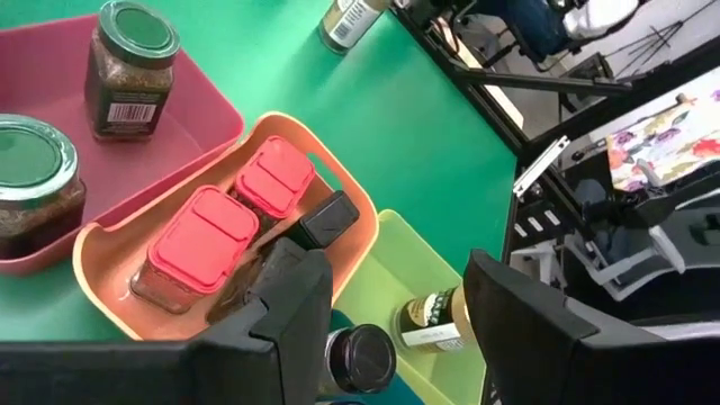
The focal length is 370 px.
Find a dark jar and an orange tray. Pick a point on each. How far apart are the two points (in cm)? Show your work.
Dark jar: pixel (133, 41), depth ≈ 22.2 cm
Orange tray: pixel (110, 248), depth ≈ 23.8 cm
Offset across the image ≈ 13.2 cm
Depth offset = 23.8 - 22.2 = 1.6 cm
Distance = √(offset across the image² + depth offset²) = √(13.2² + 1.6²) = 13.3 cm
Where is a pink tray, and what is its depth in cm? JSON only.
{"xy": [131, 172], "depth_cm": 29.3}
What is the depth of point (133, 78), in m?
0.238
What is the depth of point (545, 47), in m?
2.455
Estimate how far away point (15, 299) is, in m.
0.227
